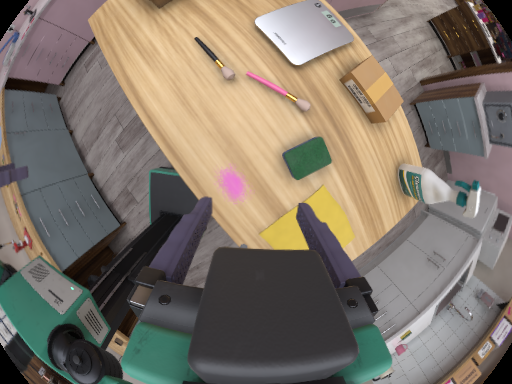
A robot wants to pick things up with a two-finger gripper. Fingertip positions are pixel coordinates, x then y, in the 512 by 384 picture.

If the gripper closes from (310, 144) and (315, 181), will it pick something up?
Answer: No

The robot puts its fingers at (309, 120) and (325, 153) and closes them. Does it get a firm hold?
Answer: No

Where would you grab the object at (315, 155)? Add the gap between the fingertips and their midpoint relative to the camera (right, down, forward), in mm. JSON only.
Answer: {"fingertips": [[297, 139], [313, 174]], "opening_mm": 88, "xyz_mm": [111, -77, 385]}

